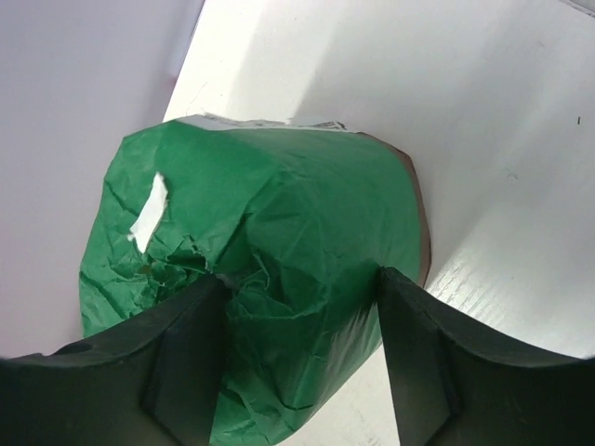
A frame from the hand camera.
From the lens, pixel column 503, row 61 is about 0.167 m away.
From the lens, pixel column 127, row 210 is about 0.128 m away.
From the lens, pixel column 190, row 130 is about 0.122 m away.
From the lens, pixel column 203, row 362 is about 0.099 m away.
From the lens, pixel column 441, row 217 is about 0.192 m away.
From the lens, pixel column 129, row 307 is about 0.131 m away.
